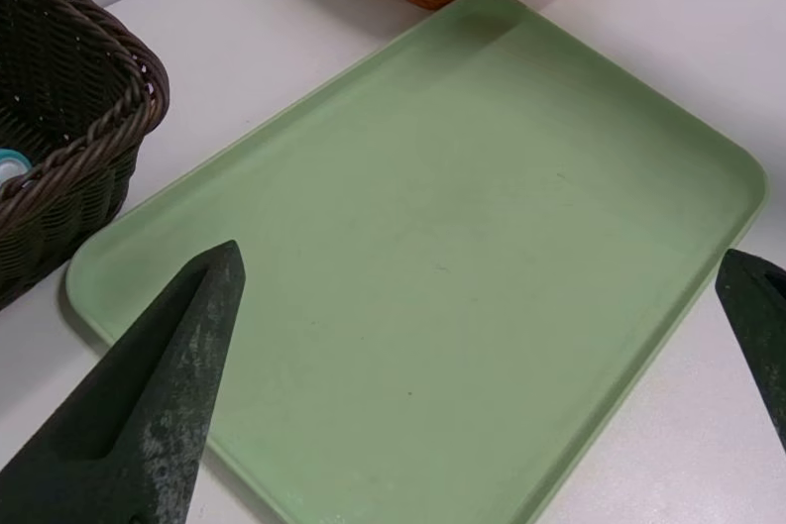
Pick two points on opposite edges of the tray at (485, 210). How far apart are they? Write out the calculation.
Physical size ~ 27.2 cm
Edge pixels: (236, 144), (609, 416)
Apparent size = sqrt((609 - 236)**2 + (416 - 144)**2) = 462 px
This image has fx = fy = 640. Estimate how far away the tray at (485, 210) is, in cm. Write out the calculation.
Distance = focal length * physical size / apparent size = 640 * 27.2 / 462 = 37.7 cm
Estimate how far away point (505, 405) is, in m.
0.338
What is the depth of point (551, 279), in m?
0.382
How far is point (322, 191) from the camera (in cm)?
39.3
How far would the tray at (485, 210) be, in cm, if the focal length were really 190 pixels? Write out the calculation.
Distance = focal length * physical size / apparent size = 190 * 27.2 / 462 = 11.2 cm
